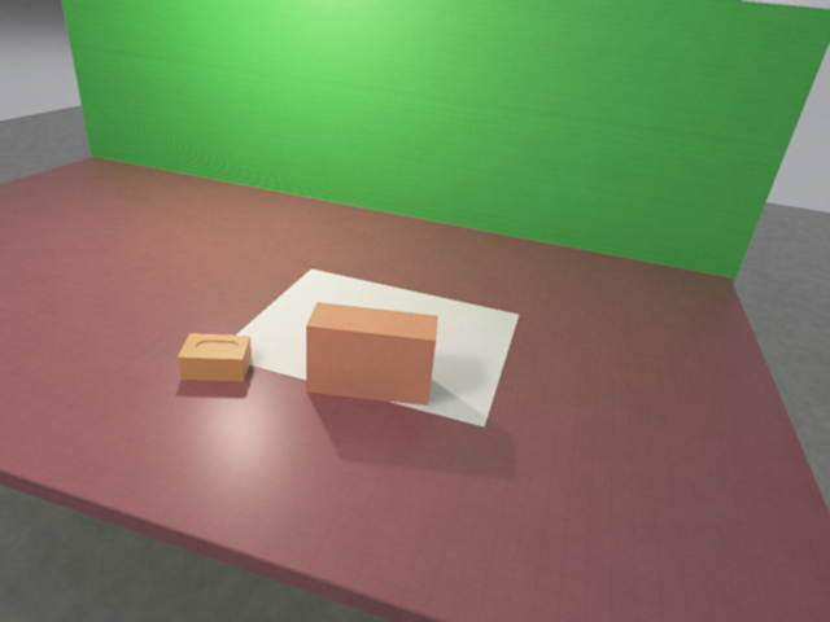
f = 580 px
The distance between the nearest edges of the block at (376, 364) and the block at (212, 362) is 3.8 inches.
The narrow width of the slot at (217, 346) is 1.3 inches.
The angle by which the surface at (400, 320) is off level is 0 degrees.
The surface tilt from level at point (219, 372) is 90 degrees.
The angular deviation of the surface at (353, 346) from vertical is 0 degrees.
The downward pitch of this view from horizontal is 29 degrees.
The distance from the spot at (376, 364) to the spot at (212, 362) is 9.8 inches.
